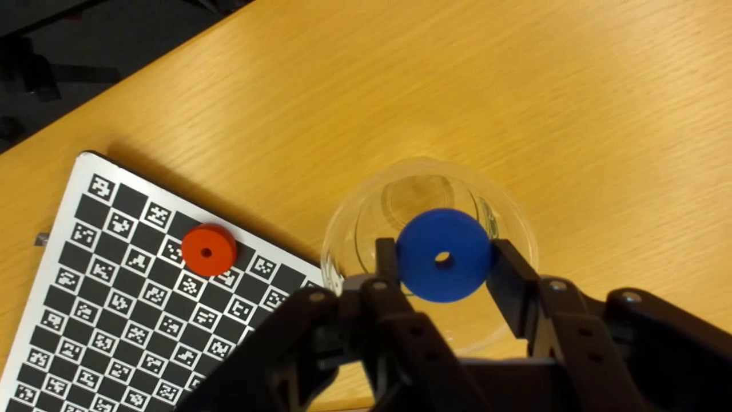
**Question:** Looking at this photo, what's the depth of the surface at (x=333, y=32)? Tell me briefly.
**Answer:** Somewhere near 26.0 centimetres.

**Question:** I want to know how far the surface at (x=668, y=150) is from the camera. Tell me briefly.
**Answer:** About 26.7 centimetres from the camera.

**Question:** Estimate the distance between the camera and the surface at (x=336, y=299). Tell me briefly.
**Answer:** It's 12.2 centimetres away.

